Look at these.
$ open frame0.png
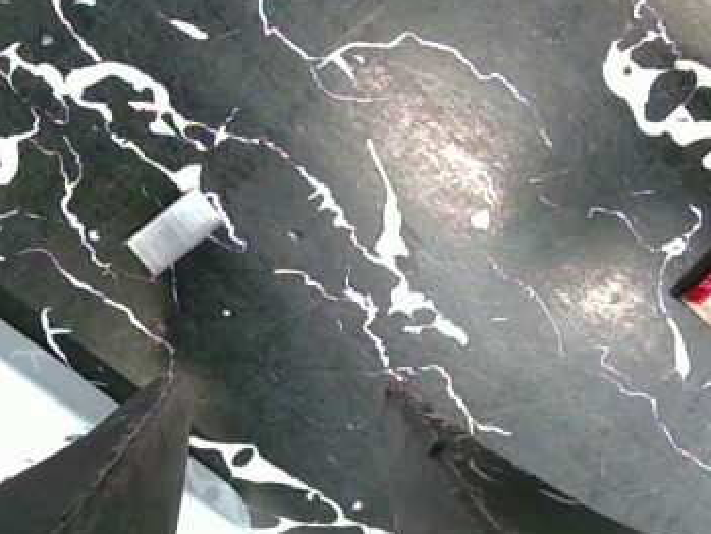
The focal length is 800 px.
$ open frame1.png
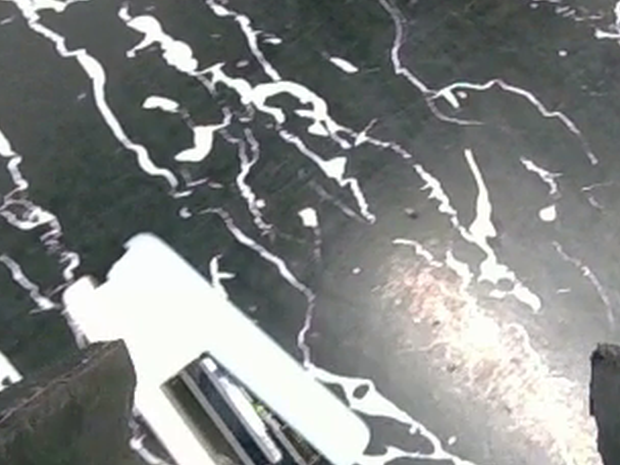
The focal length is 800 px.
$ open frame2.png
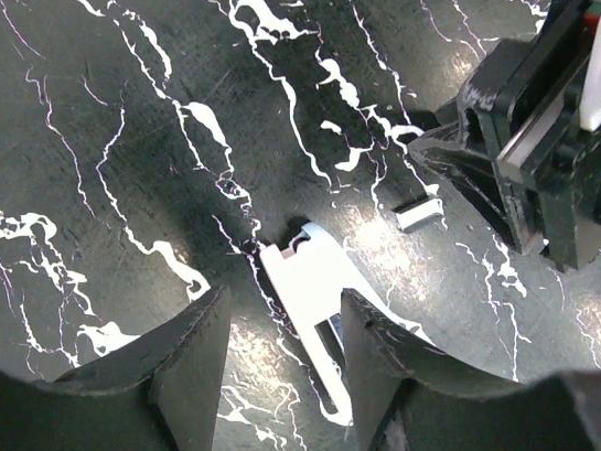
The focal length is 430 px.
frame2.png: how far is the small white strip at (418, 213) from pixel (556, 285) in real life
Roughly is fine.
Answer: 105 mm
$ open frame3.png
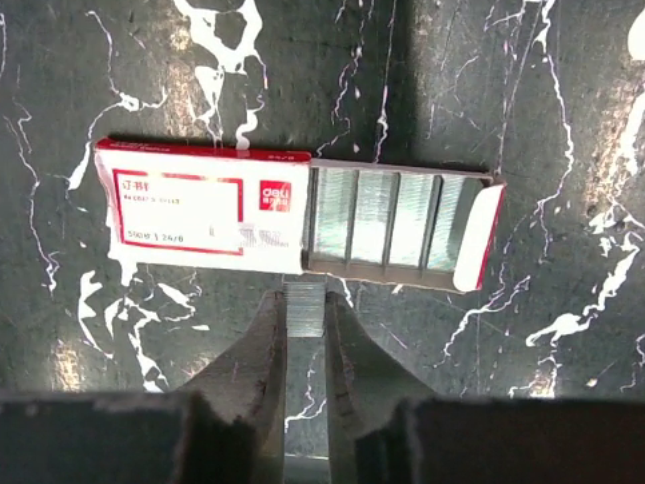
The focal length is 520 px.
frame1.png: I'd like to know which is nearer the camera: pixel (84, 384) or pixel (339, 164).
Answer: pixel (84, 384)
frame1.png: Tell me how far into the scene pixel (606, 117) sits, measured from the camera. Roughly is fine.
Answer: 304 mm
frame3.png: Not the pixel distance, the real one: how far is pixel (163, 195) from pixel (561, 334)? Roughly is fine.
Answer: 150 mm
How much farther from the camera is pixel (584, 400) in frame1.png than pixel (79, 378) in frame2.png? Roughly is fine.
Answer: 221 mm
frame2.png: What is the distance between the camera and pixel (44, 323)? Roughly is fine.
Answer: 220 mm
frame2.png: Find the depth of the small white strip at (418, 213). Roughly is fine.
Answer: 245 mm
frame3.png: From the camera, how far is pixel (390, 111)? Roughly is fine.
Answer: 162 mm
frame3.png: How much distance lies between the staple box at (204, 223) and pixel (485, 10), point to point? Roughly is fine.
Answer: 106 mm
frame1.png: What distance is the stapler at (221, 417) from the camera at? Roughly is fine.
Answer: 265 mm
